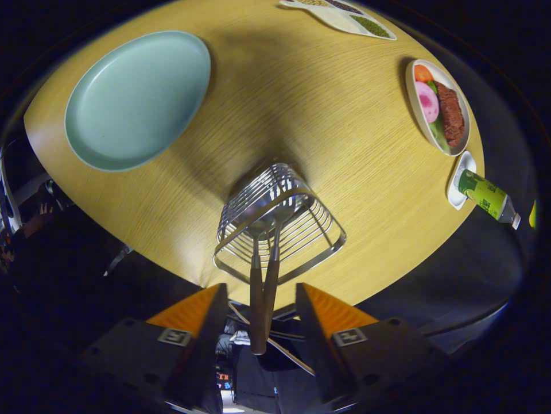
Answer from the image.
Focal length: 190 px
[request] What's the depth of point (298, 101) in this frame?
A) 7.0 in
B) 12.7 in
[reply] A
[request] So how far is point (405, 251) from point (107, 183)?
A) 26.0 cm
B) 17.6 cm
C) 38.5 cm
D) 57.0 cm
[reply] D
